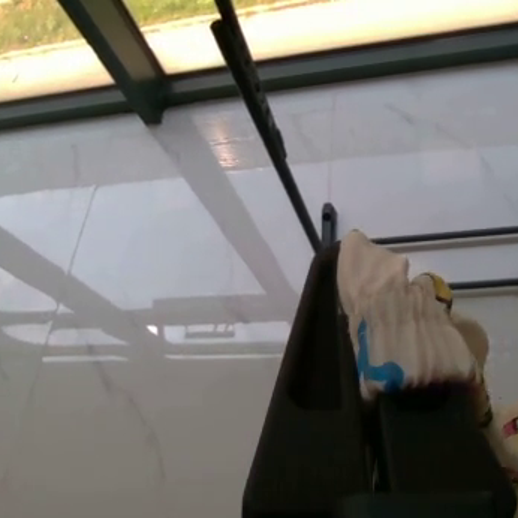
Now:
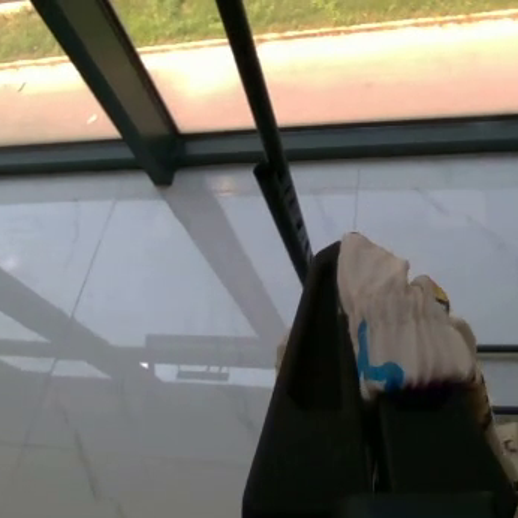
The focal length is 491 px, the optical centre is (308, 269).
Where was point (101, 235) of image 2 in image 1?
[92, 178]
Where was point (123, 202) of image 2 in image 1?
[111, 148]
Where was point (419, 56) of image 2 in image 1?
out of view
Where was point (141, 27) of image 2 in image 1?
out of view
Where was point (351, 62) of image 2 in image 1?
out of view
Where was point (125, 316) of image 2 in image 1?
[119, 243]
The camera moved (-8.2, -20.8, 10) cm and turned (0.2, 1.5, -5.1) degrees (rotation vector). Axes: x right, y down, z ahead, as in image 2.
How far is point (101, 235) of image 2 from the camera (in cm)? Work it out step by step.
Match in image 1: (92, 178)
Lens distortion: small
Without the rotation = (92, 178) rotated by (-0.2, -1.5, 5.1) degrees = (86, 159)
Disparity in y = 159 - 235 = -76 px
Pixels from centre = 159 - 269 = -110 px
Depth = (focal length × move down - pixels from centre × move ahead) / disparity = (491 × (-20.8) - (-110) × 10) / (-76) = (-10212.8 - (-1100)) / (-76) = -9112.8 / (-76) = 119.9 cm
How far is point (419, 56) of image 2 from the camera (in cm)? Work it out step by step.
Match in image 1: out of view, so can't triangulate
Depth ≈ 107.1 cm
